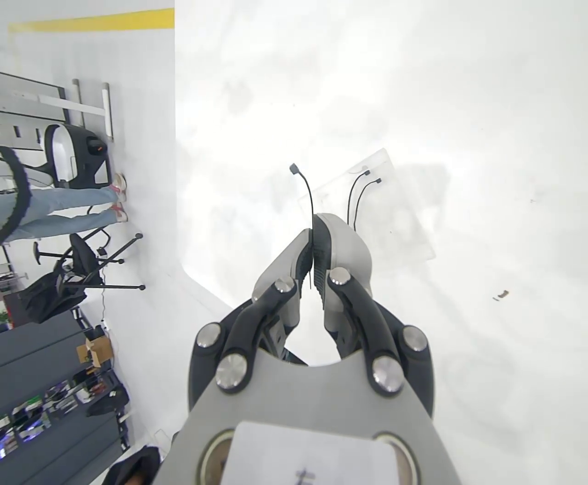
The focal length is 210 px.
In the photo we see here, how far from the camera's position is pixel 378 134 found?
0.637 feet

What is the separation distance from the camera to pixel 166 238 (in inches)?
73.90

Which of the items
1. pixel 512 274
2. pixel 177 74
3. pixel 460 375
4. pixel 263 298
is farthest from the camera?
pixel 177 74

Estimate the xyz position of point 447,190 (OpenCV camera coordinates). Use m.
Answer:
(0.116, -0.031, 0.175)

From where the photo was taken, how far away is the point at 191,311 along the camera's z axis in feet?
6.255

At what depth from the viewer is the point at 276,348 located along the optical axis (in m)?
0.080

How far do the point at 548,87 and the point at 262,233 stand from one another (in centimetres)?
29.7

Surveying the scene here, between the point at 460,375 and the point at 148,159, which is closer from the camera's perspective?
the point at 460,375

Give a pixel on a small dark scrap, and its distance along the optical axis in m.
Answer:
(501, 295), 0.169 m

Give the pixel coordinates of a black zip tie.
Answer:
(294, 169)

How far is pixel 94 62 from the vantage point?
6.188ft

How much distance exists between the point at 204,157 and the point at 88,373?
510.9 centimetres

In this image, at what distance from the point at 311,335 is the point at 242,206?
20.7 cm

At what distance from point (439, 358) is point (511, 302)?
0.086 meters

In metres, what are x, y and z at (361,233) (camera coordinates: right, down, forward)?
(0.053, 0.007, 0.219)

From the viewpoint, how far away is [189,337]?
6.614 feet

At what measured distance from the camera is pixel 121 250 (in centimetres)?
216.1

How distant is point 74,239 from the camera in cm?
178.6

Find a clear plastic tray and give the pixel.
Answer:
(395, 221)

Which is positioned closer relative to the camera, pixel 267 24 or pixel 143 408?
pixel 267 24
